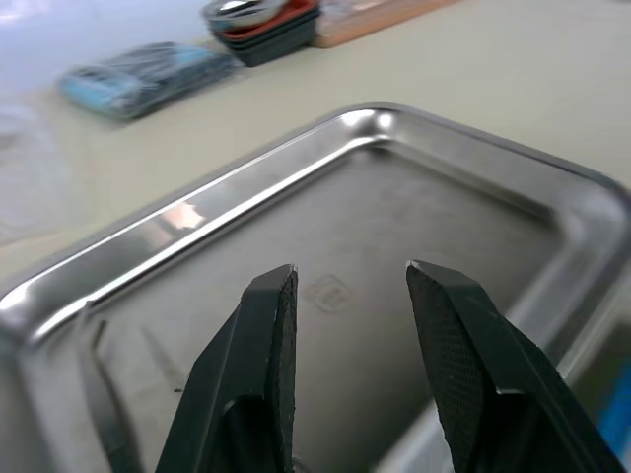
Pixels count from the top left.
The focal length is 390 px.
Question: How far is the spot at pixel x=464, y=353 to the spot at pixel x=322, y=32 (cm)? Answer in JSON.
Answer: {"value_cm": 48}

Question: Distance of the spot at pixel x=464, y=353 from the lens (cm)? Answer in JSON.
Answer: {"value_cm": 7}

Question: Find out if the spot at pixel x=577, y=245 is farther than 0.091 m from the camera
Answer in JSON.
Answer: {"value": true}

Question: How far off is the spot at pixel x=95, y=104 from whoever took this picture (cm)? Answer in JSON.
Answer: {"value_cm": 41}

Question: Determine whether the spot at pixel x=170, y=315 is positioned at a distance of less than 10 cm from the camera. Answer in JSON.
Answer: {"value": false}

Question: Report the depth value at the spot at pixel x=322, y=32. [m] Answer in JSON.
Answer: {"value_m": 0.47}

